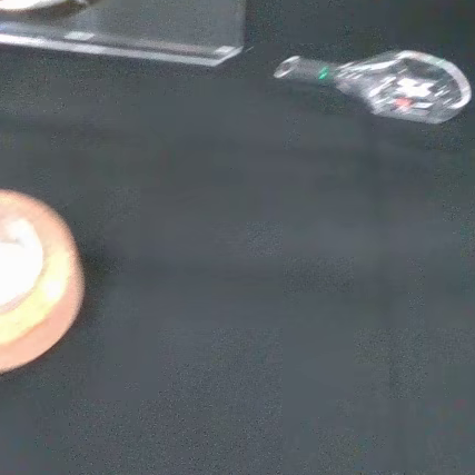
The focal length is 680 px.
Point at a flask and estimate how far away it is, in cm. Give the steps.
Pixel: (389, 80)
Endpoints: (277, 66), (471, 94)
Size in pixels = sqrt((471 - 277)^2 + (94 - 66)^2) = 196 px
Physical size ≈ 11.3 cm
Depth = focal length * physical size / size in pixels = 680 * 11.3 / 196 = 39.2 cm
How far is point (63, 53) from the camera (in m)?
0.40
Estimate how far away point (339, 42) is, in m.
0.42
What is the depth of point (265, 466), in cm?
29.4
